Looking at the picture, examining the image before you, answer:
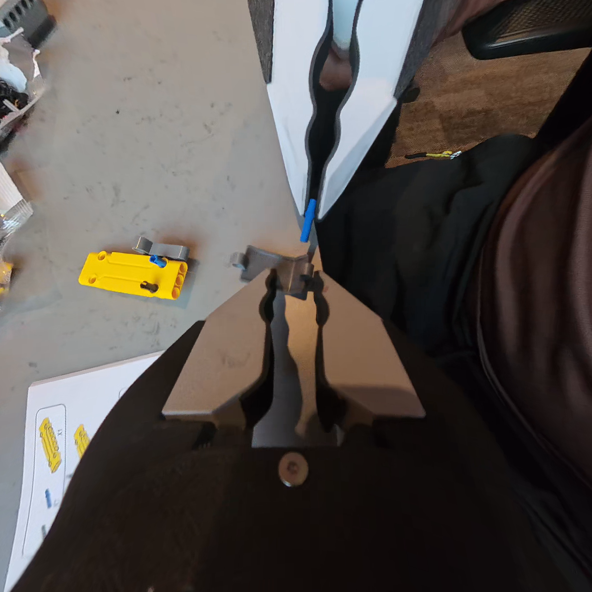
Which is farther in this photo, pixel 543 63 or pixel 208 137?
pixel 543 63

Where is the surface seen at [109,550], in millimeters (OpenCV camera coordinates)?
(-30, 41, 40)

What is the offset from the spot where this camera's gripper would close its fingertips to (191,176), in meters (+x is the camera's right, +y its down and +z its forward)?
(-0.078, -0.074, 0.032)

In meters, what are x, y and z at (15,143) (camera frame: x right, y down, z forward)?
(-0.231, -0.126, 0.205)

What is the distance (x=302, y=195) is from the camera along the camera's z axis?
0.14 metres

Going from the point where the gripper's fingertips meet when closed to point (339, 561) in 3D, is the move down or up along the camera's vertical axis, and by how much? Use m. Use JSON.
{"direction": "down", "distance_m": 0.057}

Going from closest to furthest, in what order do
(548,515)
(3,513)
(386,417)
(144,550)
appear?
(144,550) → (386,417) → (3,513) → (548,515)

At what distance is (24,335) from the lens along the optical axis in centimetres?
16.3

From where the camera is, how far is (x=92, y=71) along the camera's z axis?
22.0cm

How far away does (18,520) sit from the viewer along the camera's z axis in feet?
0.44

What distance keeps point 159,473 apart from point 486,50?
0.35 meters

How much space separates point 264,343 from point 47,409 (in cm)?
16.0

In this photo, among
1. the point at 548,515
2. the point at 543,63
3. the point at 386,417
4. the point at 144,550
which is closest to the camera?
the point at 144,550

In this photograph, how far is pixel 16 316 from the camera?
0.546 feet

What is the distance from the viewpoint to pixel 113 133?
7.88 inches

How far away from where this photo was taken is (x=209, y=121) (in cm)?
19.6

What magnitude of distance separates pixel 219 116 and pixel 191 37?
9.7cm

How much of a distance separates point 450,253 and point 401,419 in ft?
0.75

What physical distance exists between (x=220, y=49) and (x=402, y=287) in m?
0.27

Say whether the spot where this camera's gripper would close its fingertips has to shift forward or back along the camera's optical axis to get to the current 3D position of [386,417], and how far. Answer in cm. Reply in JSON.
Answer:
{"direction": "back", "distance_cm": 8.9}

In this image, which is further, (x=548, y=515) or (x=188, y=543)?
(x=548, y=515)

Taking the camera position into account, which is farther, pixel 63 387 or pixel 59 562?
pixel 63 387

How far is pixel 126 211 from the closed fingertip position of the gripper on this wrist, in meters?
0.14

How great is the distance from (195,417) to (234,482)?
0.02m

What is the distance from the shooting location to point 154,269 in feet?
0.50

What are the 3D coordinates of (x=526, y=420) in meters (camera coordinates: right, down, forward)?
(0.186, 0.101, 0.201)

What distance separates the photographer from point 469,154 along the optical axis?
0.26 metres
